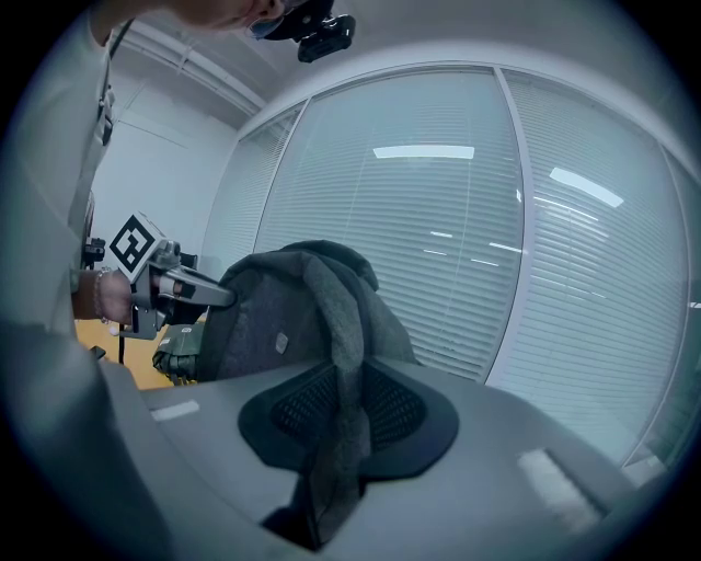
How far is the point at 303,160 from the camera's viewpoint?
27.82 inches

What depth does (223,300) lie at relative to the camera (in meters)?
0.168

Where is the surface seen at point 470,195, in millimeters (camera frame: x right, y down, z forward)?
(332, -234, 377)

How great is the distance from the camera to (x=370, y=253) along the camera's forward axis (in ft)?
1.677

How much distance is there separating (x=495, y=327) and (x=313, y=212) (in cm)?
71.9

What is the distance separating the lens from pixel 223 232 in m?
1.039

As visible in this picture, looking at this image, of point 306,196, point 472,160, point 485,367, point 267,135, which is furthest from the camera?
point 267,135

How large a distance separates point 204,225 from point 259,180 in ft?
3.349

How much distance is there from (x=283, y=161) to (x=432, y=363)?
1137 mm

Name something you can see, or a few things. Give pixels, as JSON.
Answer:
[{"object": "small tag", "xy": [282, 343]}]

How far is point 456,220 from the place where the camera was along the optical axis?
0.396 m

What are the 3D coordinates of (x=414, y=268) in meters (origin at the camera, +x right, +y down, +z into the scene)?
(0.175, -0.028, 0.445)

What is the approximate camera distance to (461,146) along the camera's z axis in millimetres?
385

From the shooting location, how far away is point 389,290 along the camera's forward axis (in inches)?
18.66

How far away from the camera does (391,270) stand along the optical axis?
1.563ft

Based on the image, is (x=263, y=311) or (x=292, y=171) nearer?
(x=263, y=311)

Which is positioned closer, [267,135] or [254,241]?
[254,241]

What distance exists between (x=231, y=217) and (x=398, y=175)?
1.147m
